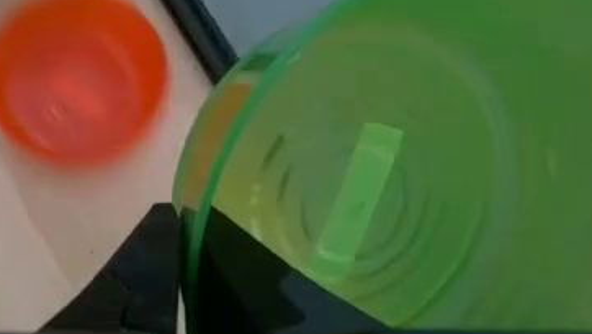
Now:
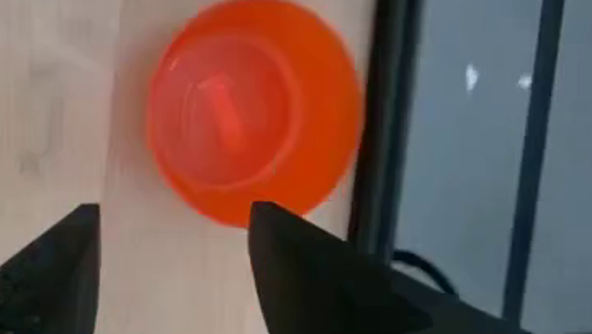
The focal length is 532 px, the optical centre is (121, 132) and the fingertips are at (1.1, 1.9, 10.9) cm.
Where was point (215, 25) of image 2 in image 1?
[16, 43]
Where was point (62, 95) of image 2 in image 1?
out of view
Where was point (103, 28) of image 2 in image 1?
out of view
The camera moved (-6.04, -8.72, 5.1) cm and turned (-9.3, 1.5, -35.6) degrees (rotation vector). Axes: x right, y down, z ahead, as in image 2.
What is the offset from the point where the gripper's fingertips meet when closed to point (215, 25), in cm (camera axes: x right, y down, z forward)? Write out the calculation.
Same point in image 1: (16, 43)
Lens distortion: small
Without the rotation = (16, 43) rotated by (9.3, -1.5, 35.6) degrees = (99, -96)
Disparity in y = -96 − 25 = -121 px
Pixels from centre = -96 − 132 = -228 px
Depth = (focal length × move down − pixels from centre × move ahead) ÷ disparity = (532 × (-8.72) − (-228) × 5.1) ÷ (-121) = (-4639.04 − (-1162.8)) ÷ (-121) = -3476.24 ÷ (-121) = 28.7 cm
Right of the camera = (x − centre x) × depth ÷ focal length = (215 − 121) × 28.7 ÷ 532 = 5.1 cm
Down from the camera = (y − centre y) × depth ÷ focal length = (25 − 132) × 28.7 ÷ 532 = -5.8 cm
Offset = (right, down, depth) − fingertips = (5.1, -5.8, 28.7) − (1.1, 1.9, 10.9) = (4.0, -7.7, 17.8) cm
Is that point where the fingertips would close? no
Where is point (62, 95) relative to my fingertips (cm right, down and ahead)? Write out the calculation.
Same point in image 1: out of view, so can't triangulate
Estimated depth ≈ 28.8 cm
Right of the camera = (x − centre x) × depth ÷ focal length = (62 − 121) × 28.8 ÷ 532 = -3.2 cm
Down from the camera = (y − centre y) × depth ÷ focal length = (95 − 132) × 28.8 ÷ 532 = -2.0 cm
Offset = (right, down, depth) − fingertips = (-3.2, -2.0, 28.8) − (1.1, 1.9, 10.9) = (-4.3, -3.9, 17.9) cm
Is that point where the fingertips would close? no
